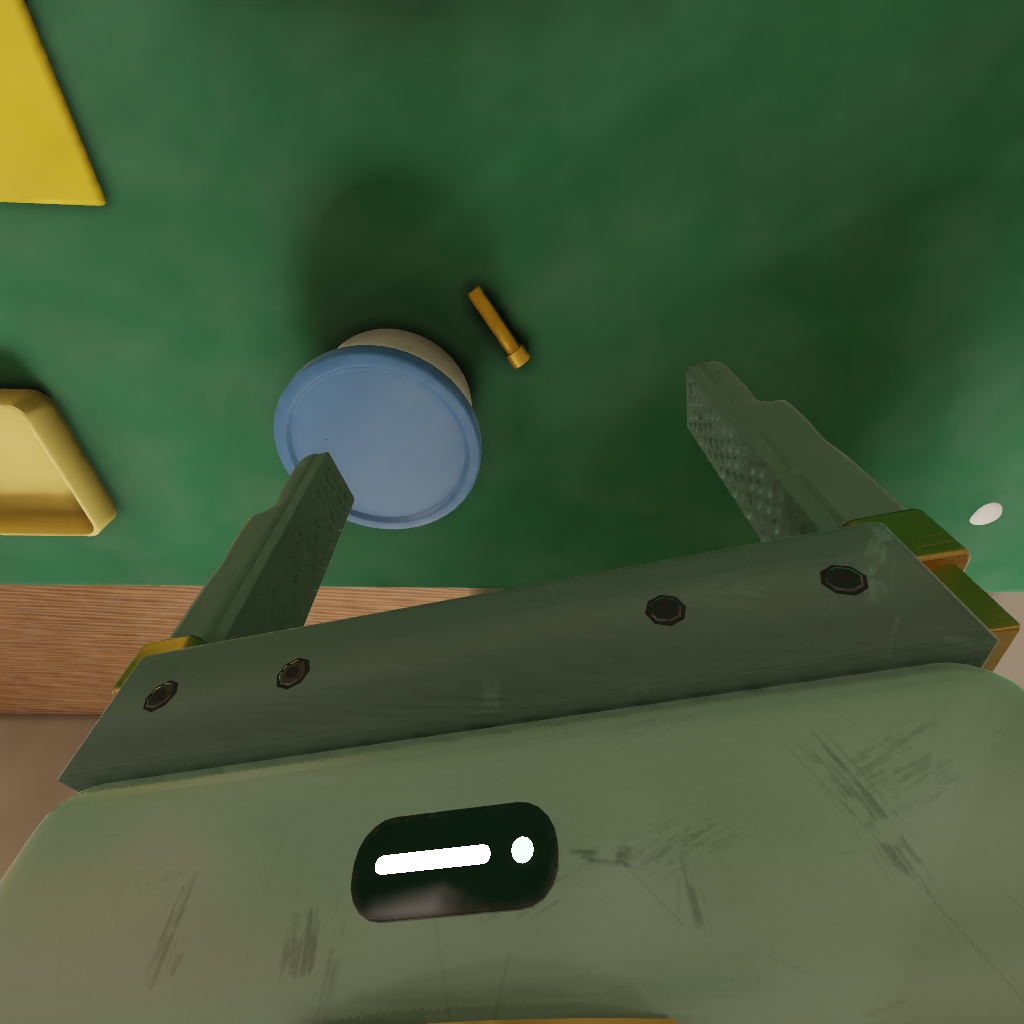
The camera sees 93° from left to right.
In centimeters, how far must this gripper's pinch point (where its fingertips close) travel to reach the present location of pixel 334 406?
8.7

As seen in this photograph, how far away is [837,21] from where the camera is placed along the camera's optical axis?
165 mm

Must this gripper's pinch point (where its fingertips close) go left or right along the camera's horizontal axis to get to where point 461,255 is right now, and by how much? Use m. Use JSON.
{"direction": "left", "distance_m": 0.020}

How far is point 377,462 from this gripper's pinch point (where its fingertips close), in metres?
0.086

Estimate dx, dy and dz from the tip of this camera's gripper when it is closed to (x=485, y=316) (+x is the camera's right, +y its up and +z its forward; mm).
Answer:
(-10, 65, 65)

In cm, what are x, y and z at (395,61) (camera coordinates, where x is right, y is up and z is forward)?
(-4.1, 15.9, 16.9)

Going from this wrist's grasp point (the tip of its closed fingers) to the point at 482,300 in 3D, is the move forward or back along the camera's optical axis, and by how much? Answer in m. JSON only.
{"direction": "forward", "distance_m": 0.061}

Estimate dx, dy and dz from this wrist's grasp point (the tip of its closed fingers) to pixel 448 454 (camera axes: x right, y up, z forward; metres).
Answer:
(-0.026, 0.002, 0.061)

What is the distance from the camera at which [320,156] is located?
0.607ft

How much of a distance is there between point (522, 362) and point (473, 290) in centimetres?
3.8

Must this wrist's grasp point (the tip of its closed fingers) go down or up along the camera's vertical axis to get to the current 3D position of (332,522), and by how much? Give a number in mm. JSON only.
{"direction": "down", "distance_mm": 26}

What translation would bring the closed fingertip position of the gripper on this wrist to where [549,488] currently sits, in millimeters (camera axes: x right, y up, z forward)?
(24, -9, 134)

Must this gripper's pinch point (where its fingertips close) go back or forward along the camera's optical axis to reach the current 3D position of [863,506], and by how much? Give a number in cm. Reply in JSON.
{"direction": "back", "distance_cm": 7.0}

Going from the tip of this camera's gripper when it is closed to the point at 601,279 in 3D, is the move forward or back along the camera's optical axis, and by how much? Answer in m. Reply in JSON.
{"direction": "forward", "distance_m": 0.064}

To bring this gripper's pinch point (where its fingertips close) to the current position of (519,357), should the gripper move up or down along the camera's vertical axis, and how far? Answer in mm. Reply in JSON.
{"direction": "up", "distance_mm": 50}

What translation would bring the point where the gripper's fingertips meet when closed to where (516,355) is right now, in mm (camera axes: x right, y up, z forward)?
(4, 50, 74)

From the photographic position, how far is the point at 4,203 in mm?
192

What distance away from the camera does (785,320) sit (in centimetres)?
22.8
